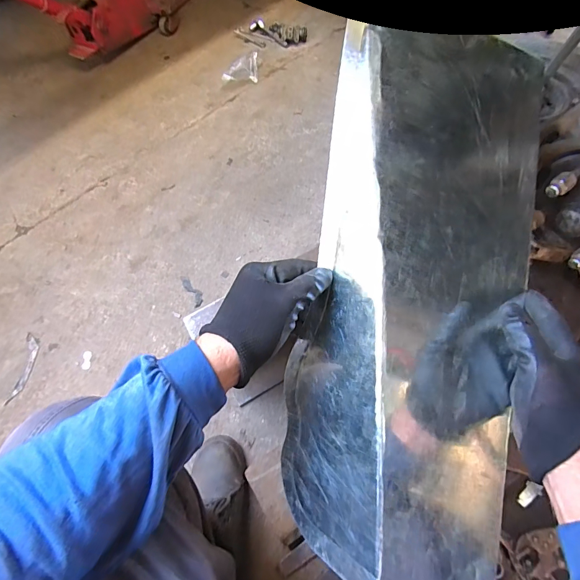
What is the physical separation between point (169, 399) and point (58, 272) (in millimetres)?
945

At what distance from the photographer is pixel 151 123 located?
130.5cm

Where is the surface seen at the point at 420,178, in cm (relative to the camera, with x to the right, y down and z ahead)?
(12.8, -10.9, 36.2)

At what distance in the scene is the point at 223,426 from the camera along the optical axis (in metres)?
0.808

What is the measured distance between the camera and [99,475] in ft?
0.883

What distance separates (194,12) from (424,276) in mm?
1765

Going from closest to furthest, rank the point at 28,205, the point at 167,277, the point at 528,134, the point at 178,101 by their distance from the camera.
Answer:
the point at 528,134 → the point at 167,277 → the point at 28,205 → the point at 178,101

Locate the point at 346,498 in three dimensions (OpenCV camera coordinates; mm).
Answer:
(54, 202, 357)

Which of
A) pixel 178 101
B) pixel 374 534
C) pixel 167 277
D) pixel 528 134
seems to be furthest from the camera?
pixel 178 101

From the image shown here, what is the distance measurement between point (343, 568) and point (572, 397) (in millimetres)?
258

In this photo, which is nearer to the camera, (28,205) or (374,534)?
(374,534)

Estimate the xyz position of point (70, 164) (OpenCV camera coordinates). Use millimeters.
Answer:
(-735, -421, 1235)

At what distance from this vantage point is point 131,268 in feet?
3.359

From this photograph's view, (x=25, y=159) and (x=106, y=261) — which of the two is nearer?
(x=106, y=261)

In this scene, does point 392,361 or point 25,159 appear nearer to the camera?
point 392,361

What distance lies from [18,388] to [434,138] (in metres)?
1.037

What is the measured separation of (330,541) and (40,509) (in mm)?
263

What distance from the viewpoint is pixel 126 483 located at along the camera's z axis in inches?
11.12

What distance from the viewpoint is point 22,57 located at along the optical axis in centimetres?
155.2

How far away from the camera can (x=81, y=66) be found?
1.471 metres

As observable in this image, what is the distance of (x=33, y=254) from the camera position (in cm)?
106.1

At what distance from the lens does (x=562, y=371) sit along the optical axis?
0.306 meters

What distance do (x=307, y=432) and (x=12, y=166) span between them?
140.4cm
